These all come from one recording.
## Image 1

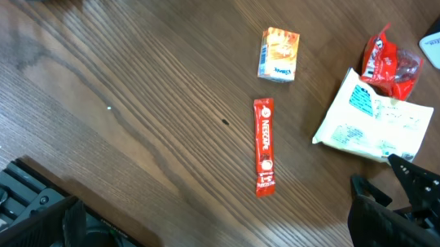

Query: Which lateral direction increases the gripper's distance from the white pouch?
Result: left
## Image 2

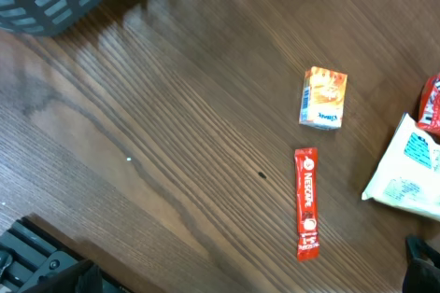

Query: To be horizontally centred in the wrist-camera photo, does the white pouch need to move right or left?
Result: left
